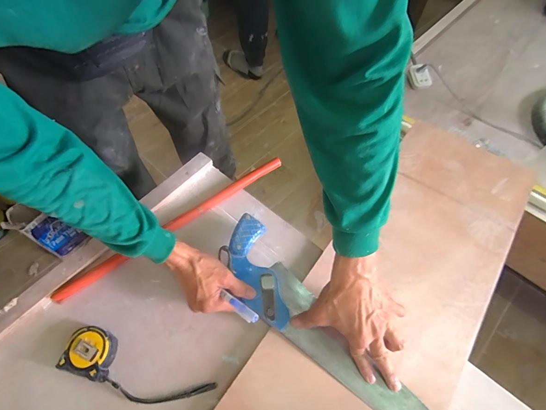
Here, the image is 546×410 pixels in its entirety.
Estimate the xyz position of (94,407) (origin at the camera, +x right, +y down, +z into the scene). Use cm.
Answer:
(-24.9, 28.2, 40.1)

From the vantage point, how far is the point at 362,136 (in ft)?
1.027

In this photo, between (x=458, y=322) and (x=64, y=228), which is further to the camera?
(x=64, y=228)

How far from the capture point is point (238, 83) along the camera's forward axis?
1.620 metres

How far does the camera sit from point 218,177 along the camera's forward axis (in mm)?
623

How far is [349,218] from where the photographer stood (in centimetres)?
35.3

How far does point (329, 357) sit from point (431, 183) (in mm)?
385

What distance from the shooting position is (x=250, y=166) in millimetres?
1357

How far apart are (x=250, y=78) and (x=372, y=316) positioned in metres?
1.515

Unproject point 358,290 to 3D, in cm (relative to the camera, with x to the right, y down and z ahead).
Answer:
(10.4, 10.5, 39.2)

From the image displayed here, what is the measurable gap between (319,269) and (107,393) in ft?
1.204

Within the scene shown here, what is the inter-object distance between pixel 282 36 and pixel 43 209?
0.329 meters

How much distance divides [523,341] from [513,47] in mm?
994

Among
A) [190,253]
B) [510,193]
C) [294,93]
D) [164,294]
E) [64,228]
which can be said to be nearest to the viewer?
[294,93]

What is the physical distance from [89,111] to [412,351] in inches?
25.53

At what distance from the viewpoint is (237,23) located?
152.7 centimetres

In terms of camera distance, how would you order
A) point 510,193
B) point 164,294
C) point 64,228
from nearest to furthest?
point 164,294 → point 510,193 → point 64,228

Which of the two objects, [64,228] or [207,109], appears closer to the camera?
[207,109]

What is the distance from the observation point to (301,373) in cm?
44.5

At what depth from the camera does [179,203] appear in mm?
585

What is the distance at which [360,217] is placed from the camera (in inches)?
13.82

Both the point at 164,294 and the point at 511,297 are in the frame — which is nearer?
the point at 164,294

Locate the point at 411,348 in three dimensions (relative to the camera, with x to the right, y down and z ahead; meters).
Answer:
(0.199, 0.209, 0.471)
